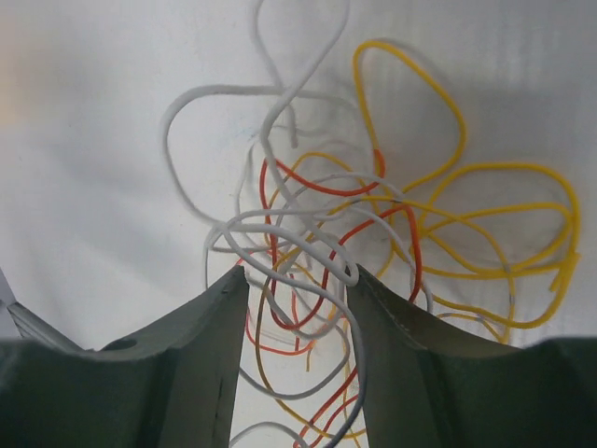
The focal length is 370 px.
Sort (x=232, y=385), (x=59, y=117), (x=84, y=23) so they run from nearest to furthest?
(x=232, y=385)
(x=84, y=23)
(x=59, y=117)

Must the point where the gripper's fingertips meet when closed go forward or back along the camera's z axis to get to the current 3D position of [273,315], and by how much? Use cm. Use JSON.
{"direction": "forward", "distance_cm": 6.6}

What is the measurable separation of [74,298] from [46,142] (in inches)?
8.09

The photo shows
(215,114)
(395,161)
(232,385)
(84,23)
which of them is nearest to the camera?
(232,385)

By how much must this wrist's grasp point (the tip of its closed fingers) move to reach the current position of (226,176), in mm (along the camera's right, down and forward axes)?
(-37, -45, 43)

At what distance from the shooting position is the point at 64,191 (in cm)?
32.5

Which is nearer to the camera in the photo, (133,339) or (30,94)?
(133,339)

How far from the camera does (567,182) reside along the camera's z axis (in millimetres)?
107

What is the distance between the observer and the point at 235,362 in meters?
0.120

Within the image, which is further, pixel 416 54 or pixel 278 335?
pixel 278 335

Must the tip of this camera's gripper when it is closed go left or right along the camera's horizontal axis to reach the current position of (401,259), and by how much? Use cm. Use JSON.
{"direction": "right", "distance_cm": 4.3}

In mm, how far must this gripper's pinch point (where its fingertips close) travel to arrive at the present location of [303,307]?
53

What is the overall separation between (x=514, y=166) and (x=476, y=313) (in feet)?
0.192

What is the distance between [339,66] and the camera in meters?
0.134

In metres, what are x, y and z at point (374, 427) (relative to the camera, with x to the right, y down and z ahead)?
(0.021, 0.054, 0.099)

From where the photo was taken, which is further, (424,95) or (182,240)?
(182,240)

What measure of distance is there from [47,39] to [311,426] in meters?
0.312

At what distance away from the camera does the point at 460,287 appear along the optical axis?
14.0 cm

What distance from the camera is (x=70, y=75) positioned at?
244 millimetres

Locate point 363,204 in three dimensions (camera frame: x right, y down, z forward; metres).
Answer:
(0.026, -0.010, 0.150)

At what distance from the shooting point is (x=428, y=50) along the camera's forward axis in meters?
0.115

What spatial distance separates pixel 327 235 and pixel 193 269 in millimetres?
123

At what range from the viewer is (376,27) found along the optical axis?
0.399ft

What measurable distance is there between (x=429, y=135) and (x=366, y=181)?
0.031m

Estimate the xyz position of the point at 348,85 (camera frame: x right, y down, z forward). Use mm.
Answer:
(18, -53, 135)

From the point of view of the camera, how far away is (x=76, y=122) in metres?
0.264
